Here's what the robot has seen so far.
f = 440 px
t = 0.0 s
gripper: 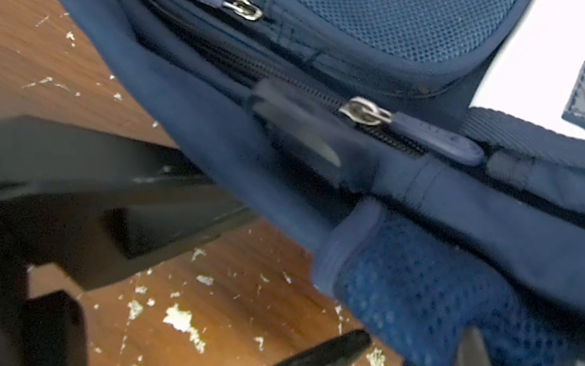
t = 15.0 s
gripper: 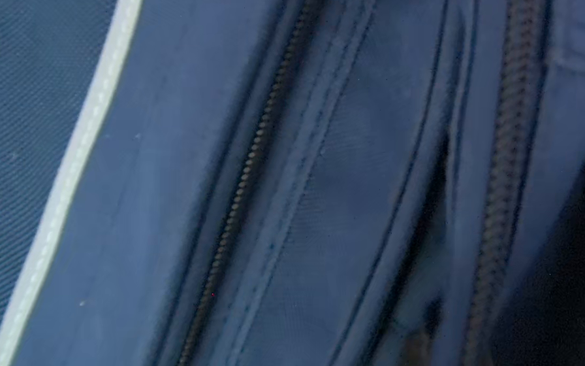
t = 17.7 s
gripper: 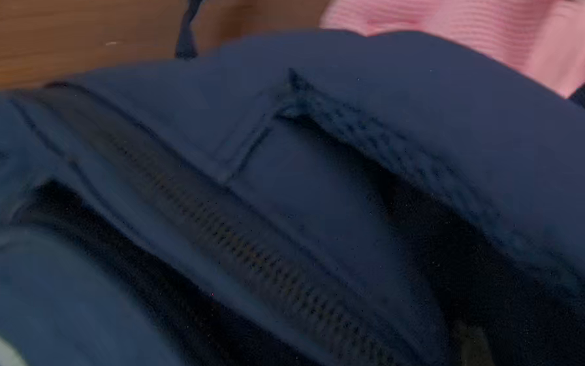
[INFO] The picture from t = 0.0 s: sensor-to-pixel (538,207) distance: 0.119 m
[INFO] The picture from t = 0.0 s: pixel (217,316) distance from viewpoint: 0.286 m
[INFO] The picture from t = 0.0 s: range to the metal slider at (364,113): 0.134 m
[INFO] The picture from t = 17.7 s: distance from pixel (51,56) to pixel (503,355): 0.306 m
